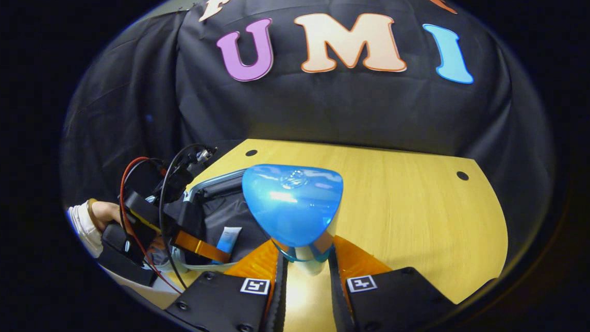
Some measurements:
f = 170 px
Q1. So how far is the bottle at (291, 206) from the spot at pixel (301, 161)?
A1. 551 millimeters.

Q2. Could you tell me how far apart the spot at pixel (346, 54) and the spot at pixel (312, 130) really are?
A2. 376 millimeters.

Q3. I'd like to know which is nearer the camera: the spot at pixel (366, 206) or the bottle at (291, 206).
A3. The bottle at (291, 206).

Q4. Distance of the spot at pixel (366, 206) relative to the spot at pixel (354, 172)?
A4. 156 millimeters.

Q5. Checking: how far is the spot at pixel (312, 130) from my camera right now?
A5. 677 millimeters.

